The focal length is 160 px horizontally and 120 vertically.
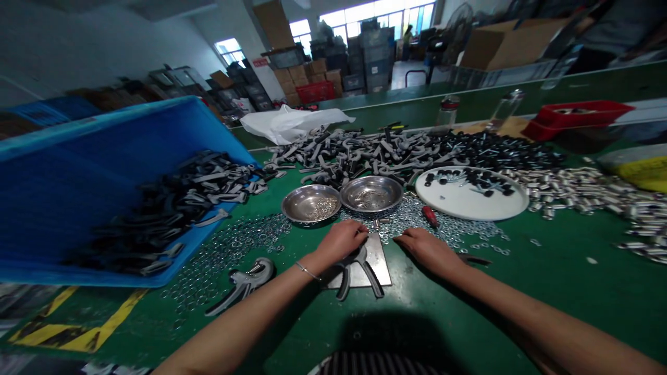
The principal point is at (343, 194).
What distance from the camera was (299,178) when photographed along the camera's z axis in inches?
28.64

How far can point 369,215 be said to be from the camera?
0.482 metres

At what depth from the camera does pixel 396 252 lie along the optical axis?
0.395 m

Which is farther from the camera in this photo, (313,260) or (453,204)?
(453,204)

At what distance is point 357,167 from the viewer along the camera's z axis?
2.167 feet

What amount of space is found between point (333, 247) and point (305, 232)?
21.6 centimetres

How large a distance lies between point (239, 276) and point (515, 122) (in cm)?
124.8

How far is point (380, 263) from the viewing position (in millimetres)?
371

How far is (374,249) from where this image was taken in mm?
395

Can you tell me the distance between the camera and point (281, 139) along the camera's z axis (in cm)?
84.8

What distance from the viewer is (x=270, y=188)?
682mm

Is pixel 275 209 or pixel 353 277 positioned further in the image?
pixel 275 209

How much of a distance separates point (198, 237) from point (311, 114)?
0.889 metres

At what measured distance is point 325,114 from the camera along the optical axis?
0.931m

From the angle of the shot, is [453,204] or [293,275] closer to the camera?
[293,275]

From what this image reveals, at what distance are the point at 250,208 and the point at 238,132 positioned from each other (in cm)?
119.7

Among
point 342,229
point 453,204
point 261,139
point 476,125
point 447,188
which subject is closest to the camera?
point 342,229

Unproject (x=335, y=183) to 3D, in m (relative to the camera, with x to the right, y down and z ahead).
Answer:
(-0.027, -0.050, 0.578)

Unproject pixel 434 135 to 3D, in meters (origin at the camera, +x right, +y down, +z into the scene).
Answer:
(0.427, -0.365, 0.765)

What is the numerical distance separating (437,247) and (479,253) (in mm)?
129

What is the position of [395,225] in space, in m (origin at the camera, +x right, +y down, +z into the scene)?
(0.142, 0.119, 0.447)

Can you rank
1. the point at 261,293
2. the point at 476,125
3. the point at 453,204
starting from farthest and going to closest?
the point at 476,125 > the point at 453,204 > the point at 261,293

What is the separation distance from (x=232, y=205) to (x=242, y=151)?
0.299 meters
